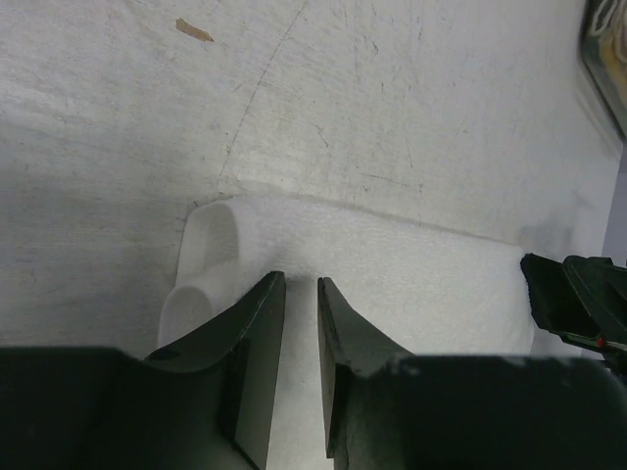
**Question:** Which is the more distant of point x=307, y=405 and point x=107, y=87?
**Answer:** point x=307, y=405

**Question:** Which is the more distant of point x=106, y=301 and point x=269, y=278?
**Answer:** point x=269, y=278

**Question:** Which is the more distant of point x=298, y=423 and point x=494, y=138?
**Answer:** point x=494, y=138

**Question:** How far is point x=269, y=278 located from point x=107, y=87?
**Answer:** 76 mm

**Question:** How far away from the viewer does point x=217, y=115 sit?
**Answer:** 130 mm

